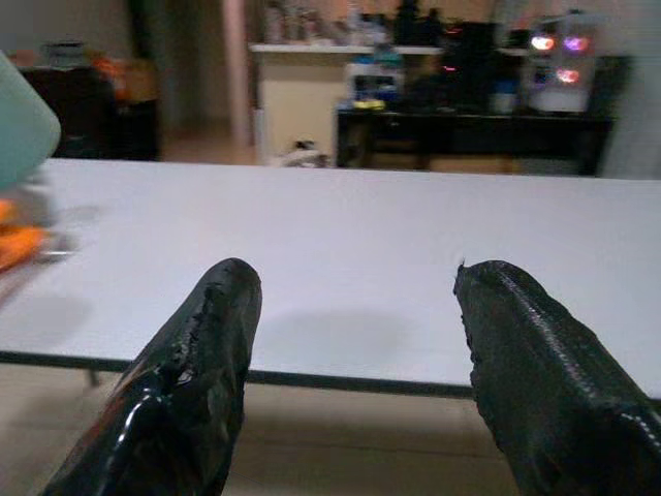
I want to know how far the surface at x=481, y=406 is from the camera. Tell me briefly.
3.4 in or so.

what's the real distance the surface at x=481, y=406 to the surface at x=54, y=349
Tell me briefly.
Straight line: 16.0 in.

Report the point-to-point distance between the surface at x=185, y=334 and the surface at x=529, y=306. Tell me briefly.
It comes to 2.3 in.

Range to the surface at x=185, y=334? Tell me briefly.
The camera is 2.6 in from the surface at x=185, y=334.

Along the viewing direction, how far away is the surface at x=76, y=316? Tell me briefly.
16.4 in.

What depth would a depth sensor at the camera report for the surface at x=529, y=306? Tell me briefly.
That's 2.9 in.

Give me the range from the camera to the surface at x=248, y=287. Tell me briefly.
I'd say 3.6 in.

